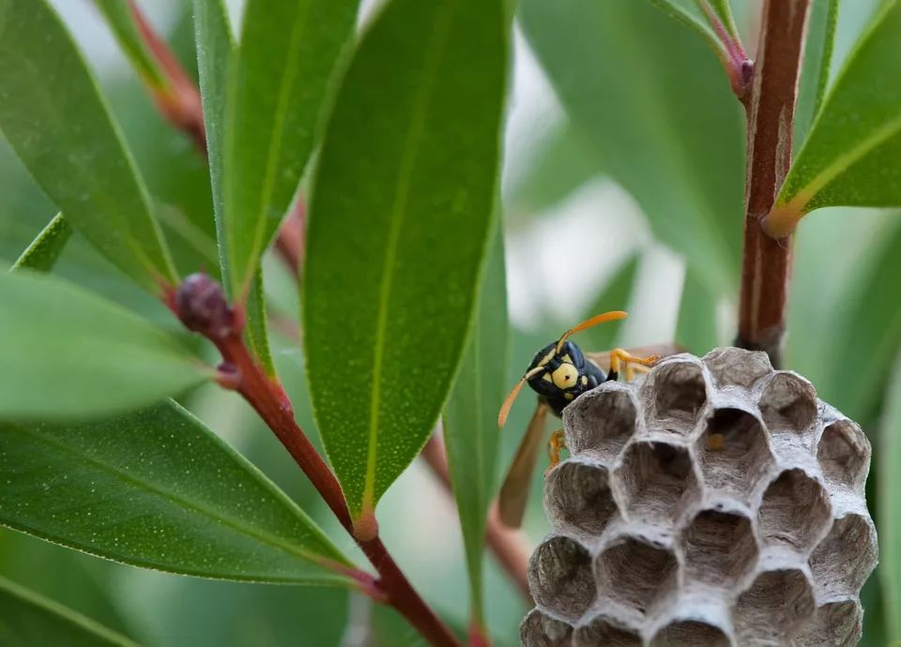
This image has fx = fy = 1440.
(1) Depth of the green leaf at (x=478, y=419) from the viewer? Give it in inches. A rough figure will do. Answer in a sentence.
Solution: The green leaf at (x=478, y=419) lies at roughly 4 inches from the camera.
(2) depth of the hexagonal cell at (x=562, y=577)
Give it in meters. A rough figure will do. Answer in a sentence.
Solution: The camera is separated from the hexagonal cell at (x=562, y=577) by 0.09 meters.
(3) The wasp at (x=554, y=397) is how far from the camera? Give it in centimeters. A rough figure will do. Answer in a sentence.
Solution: Along the camera's viewing axis, the wasp at (x=554, y=397) is 10 centimeters out.
